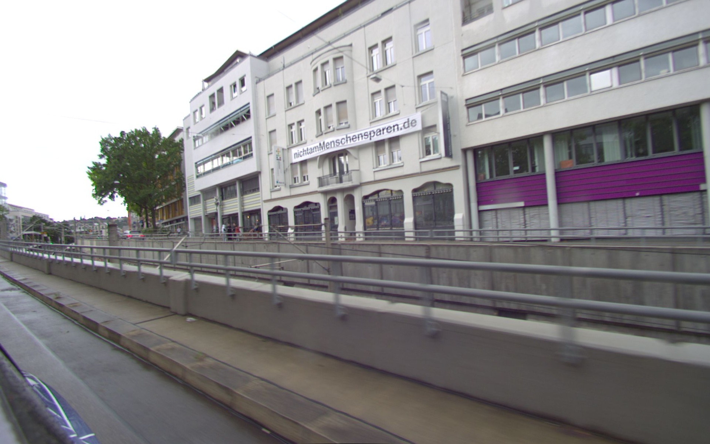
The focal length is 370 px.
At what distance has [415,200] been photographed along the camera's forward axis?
25.3 metres

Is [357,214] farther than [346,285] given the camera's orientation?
Yes

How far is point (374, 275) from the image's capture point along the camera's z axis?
13.4 meters

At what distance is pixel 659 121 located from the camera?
64.9 feet

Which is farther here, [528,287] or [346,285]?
[346,285]

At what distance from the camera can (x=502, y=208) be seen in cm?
2219

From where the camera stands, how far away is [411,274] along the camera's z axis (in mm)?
12380

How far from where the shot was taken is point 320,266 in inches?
604

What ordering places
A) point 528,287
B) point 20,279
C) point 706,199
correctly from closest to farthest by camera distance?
point 528,287 < point 20,279 < point 706,199

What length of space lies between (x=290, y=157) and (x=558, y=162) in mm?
21506

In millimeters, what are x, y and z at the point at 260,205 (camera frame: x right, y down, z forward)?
(-9165, -1473, 37814)

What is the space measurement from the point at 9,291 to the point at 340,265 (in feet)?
33.0

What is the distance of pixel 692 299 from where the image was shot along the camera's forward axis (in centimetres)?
780

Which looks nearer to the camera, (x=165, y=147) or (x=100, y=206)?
(x=165, y=147)

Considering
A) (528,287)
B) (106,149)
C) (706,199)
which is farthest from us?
(106,149)

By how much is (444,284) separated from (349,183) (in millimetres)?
17426

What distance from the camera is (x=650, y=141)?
2140 cm

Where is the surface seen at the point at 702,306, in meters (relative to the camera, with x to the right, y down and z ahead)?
(7.37, 1.73, 7.70)

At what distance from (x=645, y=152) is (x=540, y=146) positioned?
630 centimetres

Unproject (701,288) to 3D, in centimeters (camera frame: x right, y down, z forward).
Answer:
(736, 137, 771)

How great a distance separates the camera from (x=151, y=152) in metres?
60.9

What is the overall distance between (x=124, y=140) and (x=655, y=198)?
67.6m

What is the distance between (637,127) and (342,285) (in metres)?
19.2
